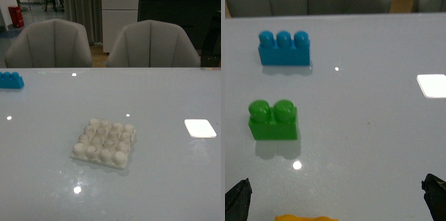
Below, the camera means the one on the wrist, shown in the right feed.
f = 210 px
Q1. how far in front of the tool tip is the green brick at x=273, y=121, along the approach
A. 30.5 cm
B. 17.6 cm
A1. B

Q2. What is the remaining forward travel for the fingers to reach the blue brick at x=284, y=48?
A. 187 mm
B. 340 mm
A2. B

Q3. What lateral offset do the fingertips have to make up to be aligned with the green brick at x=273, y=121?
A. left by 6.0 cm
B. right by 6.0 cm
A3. A

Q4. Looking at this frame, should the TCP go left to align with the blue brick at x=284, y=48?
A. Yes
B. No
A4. A

